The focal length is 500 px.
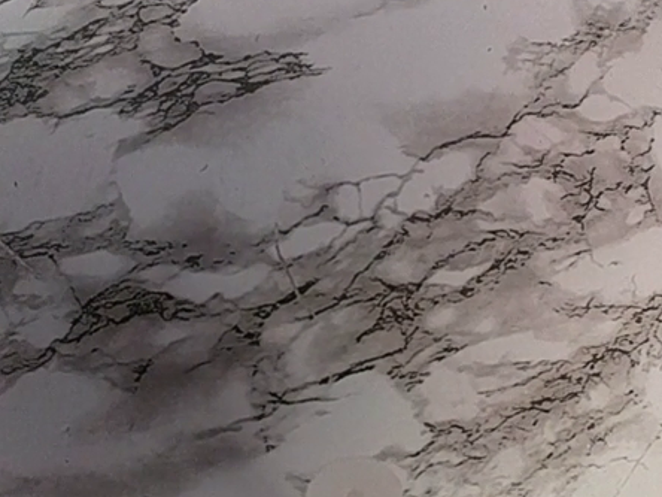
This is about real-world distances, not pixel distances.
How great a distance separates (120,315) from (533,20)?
0.194m

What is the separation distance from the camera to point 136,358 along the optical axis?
13.9 cm

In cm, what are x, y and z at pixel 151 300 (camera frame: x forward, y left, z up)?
(14.4, 5.4, -1.5)

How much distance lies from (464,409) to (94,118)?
6.06 inches

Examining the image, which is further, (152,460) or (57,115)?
(57,115)

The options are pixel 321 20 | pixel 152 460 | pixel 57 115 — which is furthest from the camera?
pixel 321 20

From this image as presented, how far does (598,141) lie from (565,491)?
133 mm

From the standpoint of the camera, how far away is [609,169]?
175mm

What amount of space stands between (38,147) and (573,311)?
0.192 meters

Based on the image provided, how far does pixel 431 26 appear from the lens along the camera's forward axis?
0.179 metres

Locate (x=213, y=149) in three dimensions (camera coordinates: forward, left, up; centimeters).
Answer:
(15.7, 3.7, 3.2)

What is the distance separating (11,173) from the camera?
14.7cm

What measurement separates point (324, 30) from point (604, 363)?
0.156 meters

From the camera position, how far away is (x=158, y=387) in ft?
0.453

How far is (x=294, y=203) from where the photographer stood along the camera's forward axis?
0.511 ft

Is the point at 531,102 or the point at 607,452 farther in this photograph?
the point at 531,102

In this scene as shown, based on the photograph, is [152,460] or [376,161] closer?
[152,460]

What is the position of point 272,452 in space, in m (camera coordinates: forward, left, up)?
(0.138, 0.018, -0.059)

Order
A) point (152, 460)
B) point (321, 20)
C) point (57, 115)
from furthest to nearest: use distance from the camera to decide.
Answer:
1. point (321, 20)
2. point (57, 115)
3. point (152, 460)

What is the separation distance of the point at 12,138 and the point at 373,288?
134 millimetres

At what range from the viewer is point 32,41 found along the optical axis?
159 mm

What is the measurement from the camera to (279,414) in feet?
0.462

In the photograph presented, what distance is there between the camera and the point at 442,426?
146 millimetres
